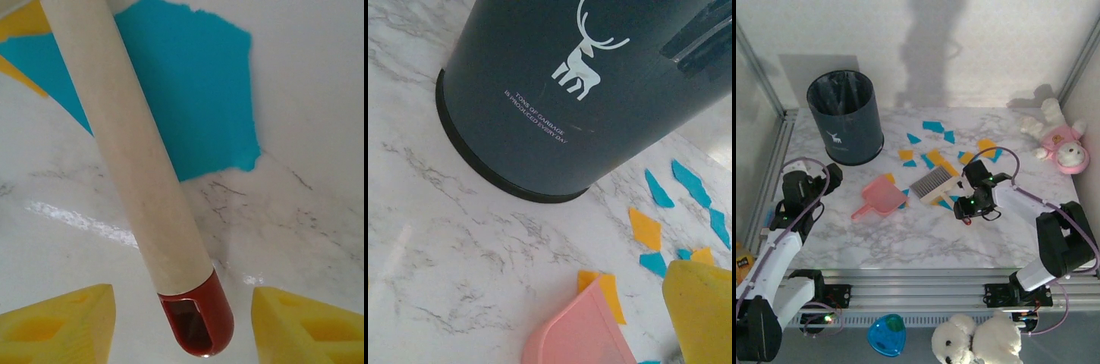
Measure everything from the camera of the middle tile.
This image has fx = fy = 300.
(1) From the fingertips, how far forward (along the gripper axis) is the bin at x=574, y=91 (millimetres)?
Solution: 142mm
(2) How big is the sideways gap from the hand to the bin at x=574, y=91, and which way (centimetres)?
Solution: 4.0cm right
